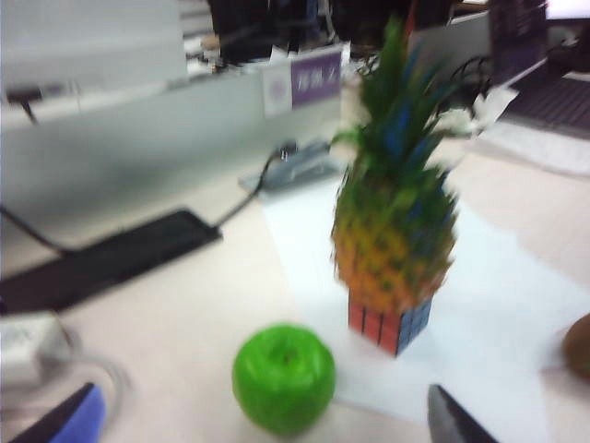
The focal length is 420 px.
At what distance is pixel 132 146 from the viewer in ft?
1.923

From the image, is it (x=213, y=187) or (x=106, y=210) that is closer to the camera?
(x=106, y=210)

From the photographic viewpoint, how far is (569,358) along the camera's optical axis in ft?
1.179

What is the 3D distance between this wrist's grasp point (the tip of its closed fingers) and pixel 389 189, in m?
0.224

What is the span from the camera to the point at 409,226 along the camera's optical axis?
0.974 ft

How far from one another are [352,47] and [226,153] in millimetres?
574

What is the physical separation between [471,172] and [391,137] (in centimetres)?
46.9

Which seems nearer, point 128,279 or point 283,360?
point 283,360

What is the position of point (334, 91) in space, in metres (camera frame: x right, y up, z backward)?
(0.059, 0.245, -0.785)

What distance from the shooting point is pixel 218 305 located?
1.481ft

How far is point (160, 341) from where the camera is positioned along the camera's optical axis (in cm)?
41.3

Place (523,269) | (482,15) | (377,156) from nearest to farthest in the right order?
1. (377,156)
2. (523,269)
3. (482,15)

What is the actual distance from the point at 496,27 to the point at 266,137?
525 mm

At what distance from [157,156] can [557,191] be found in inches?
23.52

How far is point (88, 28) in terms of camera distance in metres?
0.616

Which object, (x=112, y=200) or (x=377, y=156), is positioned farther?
(x=112, y=200)

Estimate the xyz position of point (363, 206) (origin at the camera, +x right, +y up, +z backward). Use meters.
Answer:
(0.045, 0.012, -0.309)

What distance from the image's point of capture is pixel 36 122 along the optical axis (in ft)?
1.626

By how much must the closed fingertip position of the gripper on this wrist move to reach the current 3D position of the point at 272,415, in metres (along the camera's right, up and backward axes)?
(-0.012, -0.097, -0.200)

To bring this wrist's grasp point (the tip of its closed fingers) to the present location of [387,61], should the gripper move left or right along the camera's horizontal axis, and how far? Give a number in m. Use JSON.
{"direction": "right", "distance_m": 0.062}

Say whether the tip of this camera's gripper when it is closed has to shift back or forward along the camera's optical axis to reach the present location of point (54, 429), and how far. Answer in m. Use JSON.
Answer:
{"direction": "back", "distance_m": 0.017}

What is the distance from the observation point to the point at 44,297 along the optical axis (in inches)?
18.21

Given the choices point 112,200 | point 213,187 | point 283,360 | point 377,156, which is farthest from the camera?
point 213,187

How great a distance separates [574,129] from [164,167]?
739 mm

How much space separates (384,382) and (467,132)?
0.606 meters

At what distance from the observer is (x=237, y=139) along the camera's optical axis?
2.267ft

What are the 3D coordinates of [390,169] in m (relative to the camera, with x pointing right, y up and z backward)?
(0.061, 0.037, -0.292)
